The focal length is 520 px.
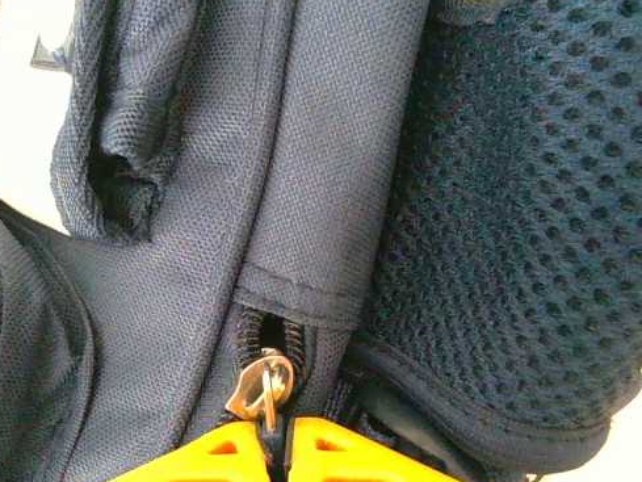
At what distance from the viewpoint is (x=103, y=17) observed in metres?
0.083

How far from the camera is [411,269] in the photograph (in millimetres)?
96

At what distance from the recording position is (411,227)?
9.6cm

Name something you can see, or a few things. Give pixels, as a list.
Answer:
- open-mesh pocket (548, 209)

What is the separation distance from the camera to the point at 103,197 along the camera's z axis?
0.292ft

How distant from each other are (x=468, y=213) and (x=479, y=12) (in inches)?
1.24

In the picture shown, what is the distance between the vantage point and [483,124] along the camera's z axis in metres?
0.087

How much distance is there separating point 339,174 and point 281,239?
14 mm

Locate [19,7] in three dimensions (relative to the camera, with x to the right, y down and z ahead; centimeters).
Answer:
(-7.2, -5.6, 11.9)

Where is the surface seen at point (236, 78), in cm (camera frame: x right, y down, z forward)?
(-1.3, -2.6, 8.2)

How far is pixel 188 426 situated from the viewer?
3.50 inches

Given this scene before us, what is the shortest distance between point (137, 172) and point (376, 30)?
0.147ft

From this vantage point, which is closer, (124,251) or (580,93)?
(580,93)

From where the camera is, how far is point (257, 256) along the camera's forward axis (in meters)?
0.083

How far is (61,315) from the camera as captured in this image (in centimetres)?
10.2
